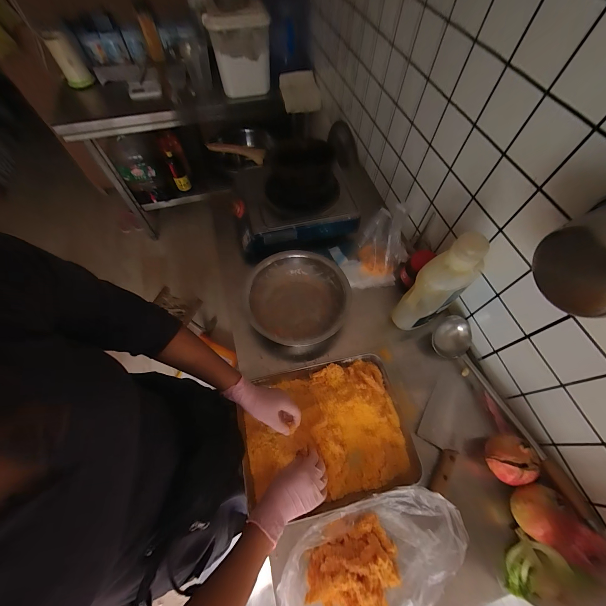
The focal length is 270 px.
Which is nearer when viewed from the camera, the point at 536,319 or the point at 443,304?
the point at 536,319

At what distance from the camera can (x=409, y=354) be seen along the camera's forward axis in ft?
2.438

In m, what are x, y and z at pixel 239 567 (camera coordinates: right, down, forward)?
(-0.091, 0.379, 0.384)

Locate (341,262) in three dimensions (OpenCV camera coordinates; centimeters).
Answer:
(12.4, -12.9, 86.0)

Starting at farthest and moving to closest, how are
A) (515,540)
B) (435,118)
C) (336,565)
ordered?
(435,118)
(515,540)
(336,565)

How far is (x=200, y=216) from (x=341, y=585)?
1815 millimetres

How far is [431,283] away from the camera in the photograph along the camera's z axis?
1.780 feet

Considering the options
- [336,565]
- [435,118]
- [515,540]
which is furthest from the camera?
[435,118]

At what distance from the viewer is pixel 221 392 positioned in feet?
1.658

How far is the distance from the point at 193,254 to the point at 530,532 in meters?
1.988

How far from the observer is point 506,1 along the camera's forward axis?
0.490 meters

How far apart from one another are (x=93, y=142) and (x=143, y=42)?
0.565 metres

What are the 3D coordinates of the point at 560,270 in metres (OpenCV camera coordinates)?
(0.353, -0.044, 0.368)

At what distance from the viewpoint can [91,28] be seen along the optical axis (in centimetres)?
111.4

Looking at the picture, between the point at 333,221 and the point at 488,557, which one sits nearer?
the point at 488,557

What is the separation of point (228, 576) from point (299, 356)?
1.519 ft

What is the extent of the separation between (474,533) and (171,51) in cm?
190.5

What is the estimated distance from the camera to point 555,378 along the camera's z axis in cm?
51.6

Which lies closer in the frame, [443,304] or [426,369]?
[443,304]

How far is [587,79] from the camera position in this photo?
1.302ft

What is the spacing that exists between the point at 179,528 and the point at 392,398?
1.547ft

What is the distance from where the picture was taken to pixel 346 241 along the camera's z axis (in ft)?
2.956

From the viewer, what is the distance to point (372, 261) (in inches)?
31.65
